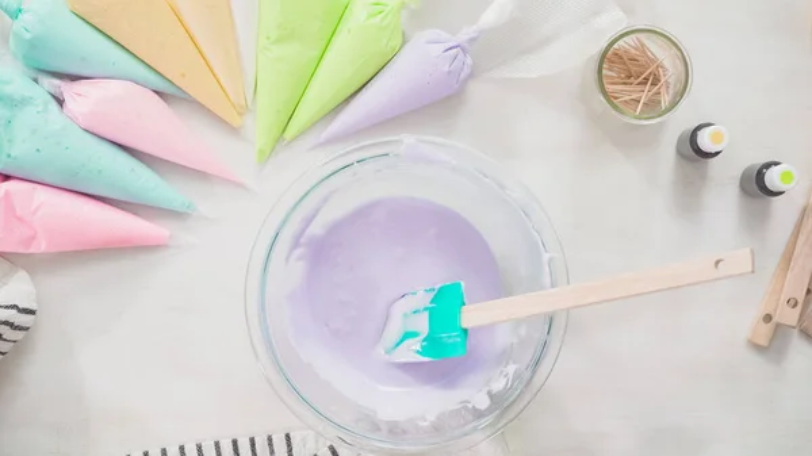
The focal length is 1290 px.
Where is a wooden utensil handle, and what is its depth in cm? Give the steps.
Location: (609, 290)
Edges: (463, 320), (750, 260)
Span in the image = sqrt((750 - 463)**2 + (320 - 260)**2) = 293 px
True span ~ 18.3 cm
Distance from the camera = focal length * true span / span in the image = 1290 * 18.3 / 293 = 80.6 cm
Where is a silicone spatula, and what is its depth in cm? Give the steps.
Location: (452, 317)
Edges: (382, 336), (750, 260)
Span in the image = sqrt((750 - 382)**2 + (336 - 260)**2) = 376 px
True span ~ 26.8 cm
Distance from the camera = focal length * true span / span in the image = 1290 * 26.8 / 376 = 91.9 cm
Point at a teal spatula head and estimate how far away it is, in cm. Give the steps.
Location: (426, 325)
Edges: (383, 353), (464, 299)
Span in the image = sqrt((464 - 383)**2 + (353 - 299)**2) = 97 px
True span ~ 7.1 cm
Distance from the camera = focal length * true span / span in the image = 1290 * 7.1 / 97 = 94.4 cm
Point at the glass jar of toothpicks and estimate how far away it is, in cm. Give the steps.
Location: (643, 73)
Edges: (638, 26), (650, 122)
Span in the image = sqrt((650 - 638)**2 + (122 - 26)**2) = 97 px
True span ~ 7.8 cm
Distance from the camera = focal length * true span / span in the image = 1290 * 7.8 / 97 = 103.7 cm
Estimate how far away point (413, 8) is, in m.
1.047
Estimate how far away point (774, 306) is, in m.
1.058
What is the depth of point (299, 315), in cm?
101.1
